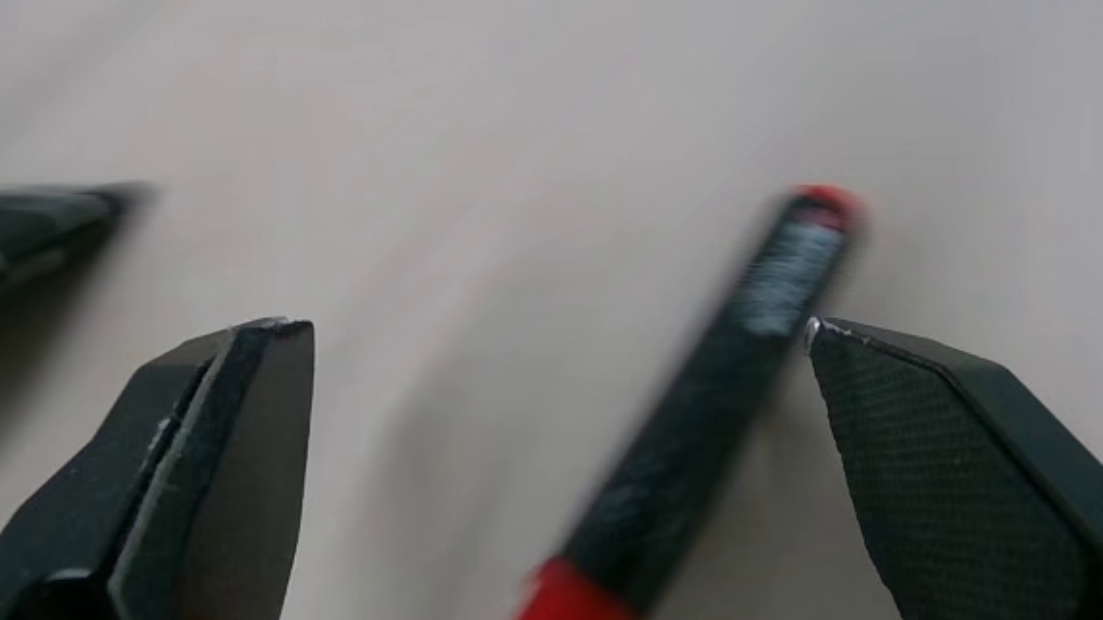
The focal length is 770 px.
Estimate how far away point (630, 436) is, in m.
0.14
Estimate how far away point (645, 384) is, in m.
0.14
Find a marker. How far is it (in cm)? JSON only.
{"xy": [599, 588], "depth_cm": 10.8}
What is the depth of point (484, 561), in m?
0.13
